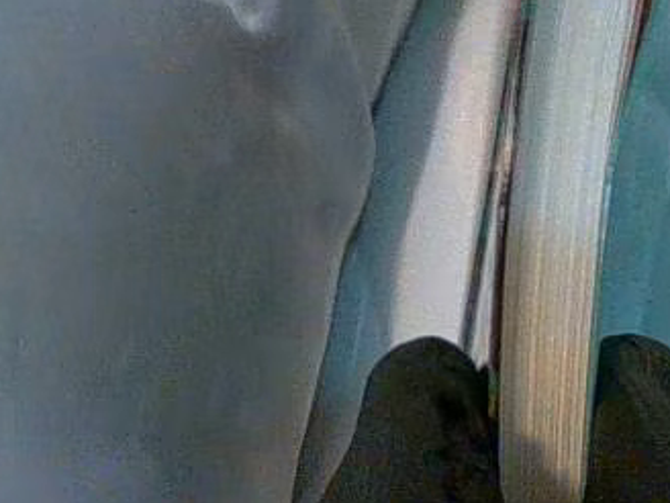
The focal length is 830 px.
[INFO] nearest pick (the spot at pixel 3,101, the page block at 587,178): page block at 587,178
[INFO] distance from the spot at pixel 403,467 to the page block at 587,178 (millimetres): 28
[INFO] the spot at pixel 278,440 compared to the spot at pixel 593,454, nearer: spot at pixel 593,454
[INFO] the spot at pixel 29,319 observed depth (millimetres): 196
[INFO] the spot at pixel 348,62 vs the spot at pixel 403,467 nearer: spot at pixel 403,467
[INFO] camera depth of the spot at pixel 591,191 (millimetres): 67
